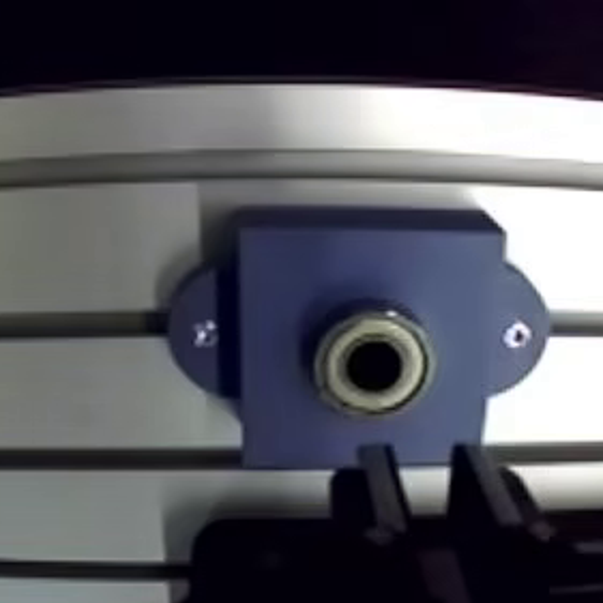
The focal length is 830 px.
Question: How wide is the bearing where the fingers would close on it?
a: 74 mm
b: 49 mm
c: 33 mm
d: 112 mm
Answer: c

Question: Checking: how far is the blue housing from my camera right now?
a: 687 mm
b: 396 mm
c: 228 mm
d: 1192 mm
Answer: c

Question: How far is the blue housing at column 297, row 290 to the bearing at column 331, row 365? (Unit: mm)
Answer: 23 mm.

